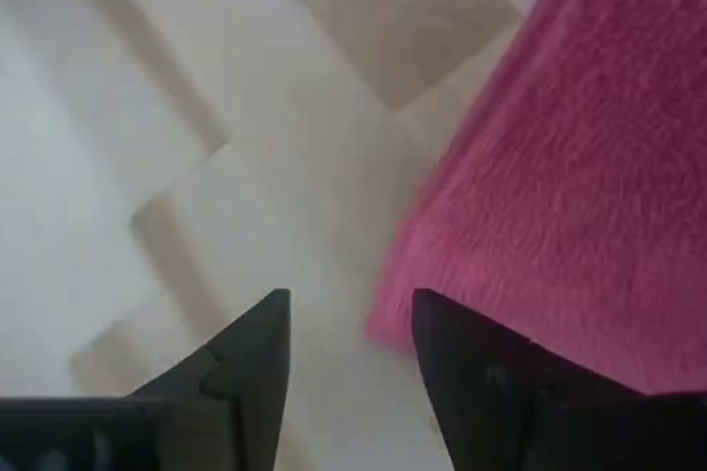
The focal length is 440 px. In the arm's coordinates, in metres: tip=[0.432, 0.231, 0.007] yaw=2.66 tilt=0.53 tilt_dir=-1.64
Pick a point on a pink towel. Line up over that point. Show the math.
Pink towel: at (572, 230)
Going straight down, the gripper lands at: (359, 300)
Offset right in the picture: about 0.056 m
Offset up in the picture: about 0.019 m
Picture right, in the arm's axes = (cos(yaw), sin(yaw)) = (cos(2.66), sin(2.66)) = (-0.886, 0.463)
Picture up, in the arm's axes = (-sin(yaw), cos(yaw)) = (-0.463, -0.886)
Move = offset right * picture right + offset up * picture up = 0.056 * (-0.886, 0.463) + 0.019 * (-0.463, -0.886) = (-0.058, 0.009) m
Target = tip + move = (0.432, 0.231) + (-0.058, 0.009) = (0.374, 0.240) m
Distance to move = sqrt((-0.058)^2 + 0.009^2) = 0.059 m
Lined up to begin with (within 0.02 m)? 0.059 >= 0.02, so no
